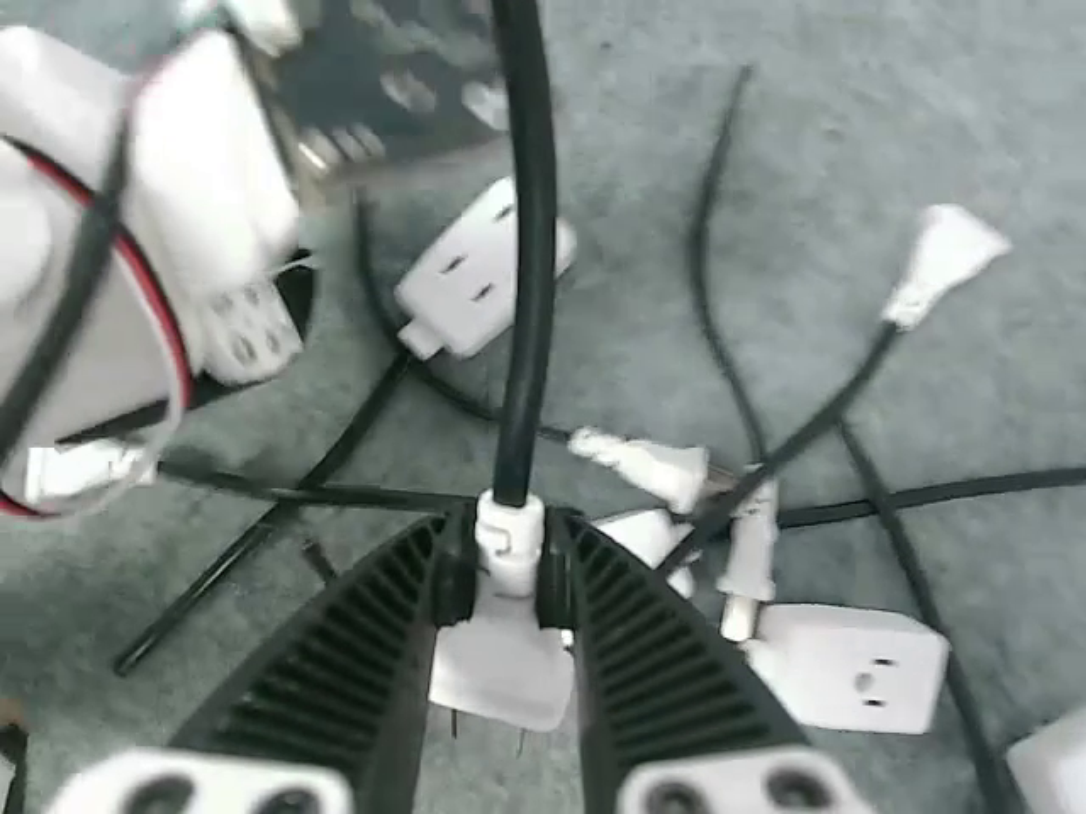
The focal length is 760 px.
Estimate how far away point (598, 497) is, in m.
0.238
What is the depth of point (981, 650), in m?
0.238
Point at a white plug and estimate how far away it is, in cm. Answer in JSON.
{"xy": [845, 669], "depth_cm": 21.1}
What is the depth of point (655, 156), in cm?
25.1
